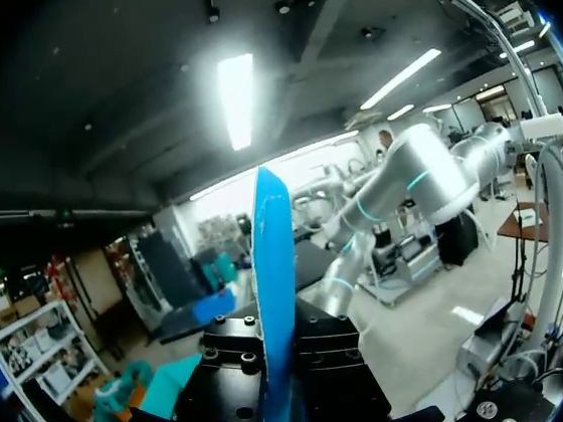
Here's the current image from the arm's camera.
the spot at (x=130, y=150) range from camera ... 2.81m
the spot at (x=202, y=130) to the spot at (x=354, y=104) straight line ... 3.50m
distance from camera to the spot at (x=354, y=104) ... 4.47m
